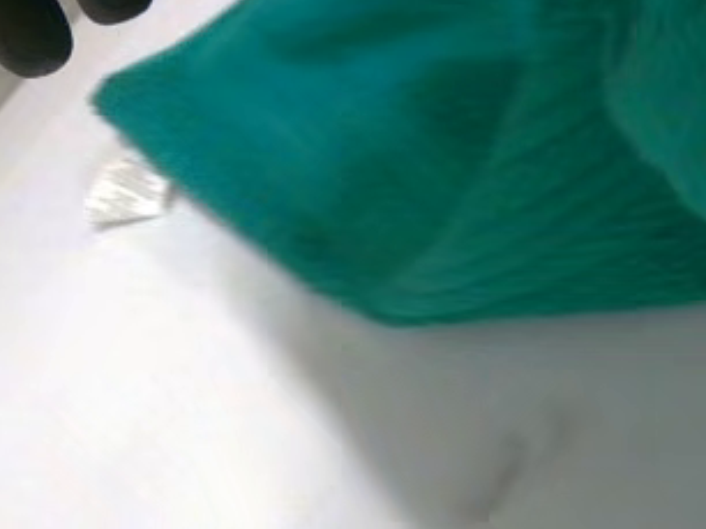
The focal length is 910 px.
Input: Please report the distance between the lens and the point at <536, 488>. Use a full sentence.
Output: The distance from the camera to the point at <536, 488> is 0.152 m.
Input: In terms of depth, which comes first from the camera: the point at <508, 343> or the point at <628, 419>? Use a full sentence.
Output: Of the point at <508, 343> and the point at <628, 419>, the shallower in depth is the point at <628, 419>.
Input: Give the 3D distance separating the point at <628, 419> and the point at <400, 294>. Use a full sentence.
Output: From the point at <628, 419> to the point at <400, 294> it is 0.062 m.
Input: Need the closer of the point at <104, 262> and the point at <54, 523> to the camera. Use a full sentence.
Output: Comparing the point at <104, 262> with the point at <54, 523>, the nearer to the camera is the point at <54, 523>.
